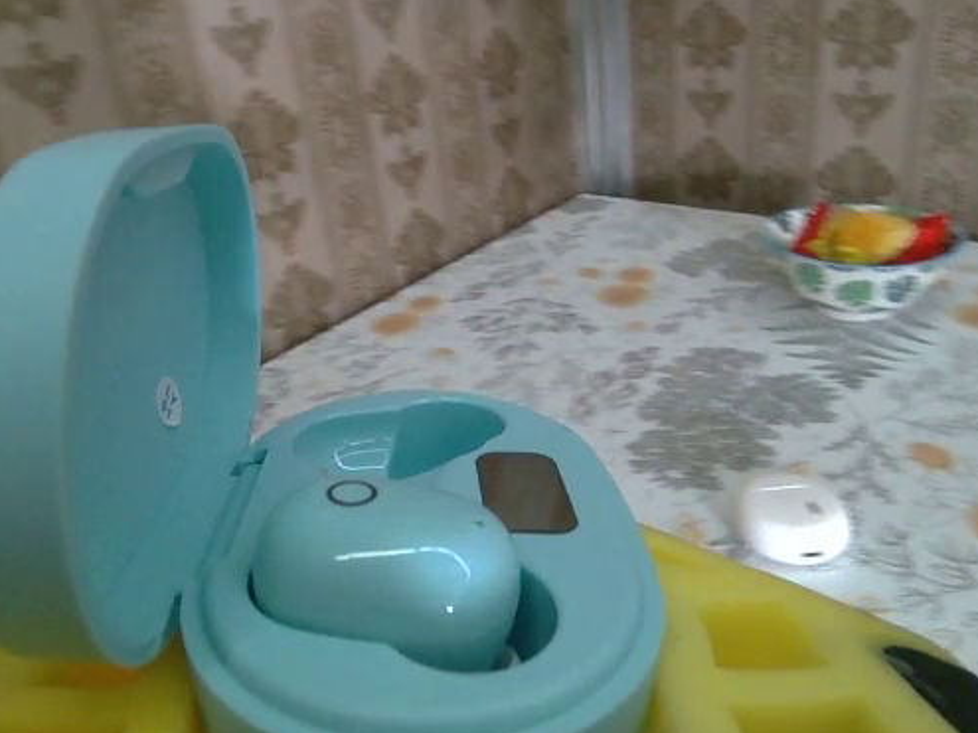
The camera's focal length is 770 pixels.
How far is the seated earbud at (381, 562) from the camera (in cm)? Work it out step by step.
Physical size ~ 2.1 cm
Edge pixels: (261, 529), (518, 601)
Size in the image = sqrt((518 - 261)**2 + (601 - 529)**2) = 267 px
Depth = focal length * physical size / size in the image = 770 * 2.1 / 267 = 6.1 cm
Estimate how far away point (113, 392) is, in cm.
6.7
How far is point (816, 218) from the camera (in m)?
0.559
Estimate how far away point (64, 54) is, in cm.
45.8
